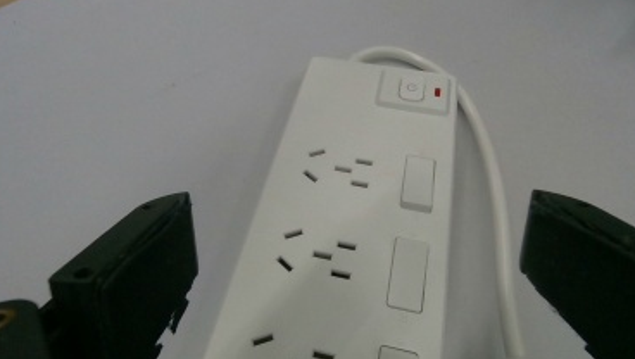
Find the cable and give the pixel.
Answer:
(501, 216)

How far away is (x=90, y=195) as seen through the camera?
0.203 meters

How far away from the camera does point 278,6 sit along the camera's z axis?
0.949ft

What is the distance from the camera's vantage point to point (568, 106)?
0.226 m

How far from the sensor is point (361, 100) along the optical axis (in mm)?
201

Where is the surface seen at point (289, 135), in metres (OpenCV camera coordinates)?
(-0.014, -0.022, 0.190)

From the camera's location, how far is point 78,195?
203 millimetres

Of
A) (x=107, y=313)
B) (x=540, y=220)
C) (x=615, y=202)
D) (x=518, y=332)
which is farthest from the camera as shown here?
(x=615, y=202)

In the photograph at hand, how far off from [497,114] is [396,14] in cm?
11.1

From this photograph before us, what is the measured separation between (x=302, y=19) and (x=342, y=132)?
0.431ft

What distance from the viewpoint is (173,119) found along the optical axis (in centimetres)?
23.1

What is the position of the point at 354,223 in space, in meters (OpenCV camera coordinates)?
(0.016, 0.019, 0.163)

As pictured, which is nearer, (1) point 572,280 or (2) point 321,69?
(1) point 572,280

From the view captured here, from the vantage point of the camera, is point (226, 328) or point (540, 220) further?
point (226, 328)

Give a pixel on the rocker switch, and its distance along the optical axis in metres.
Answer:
(414,92), 0.201 metres

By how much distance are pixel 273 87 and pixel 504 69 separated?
0.497ft

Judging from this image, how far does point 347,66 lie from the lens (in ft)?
0.706

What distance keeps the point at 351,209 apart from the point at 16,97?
0.773 feet

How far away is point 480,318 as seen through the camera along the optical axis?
0.534 feet
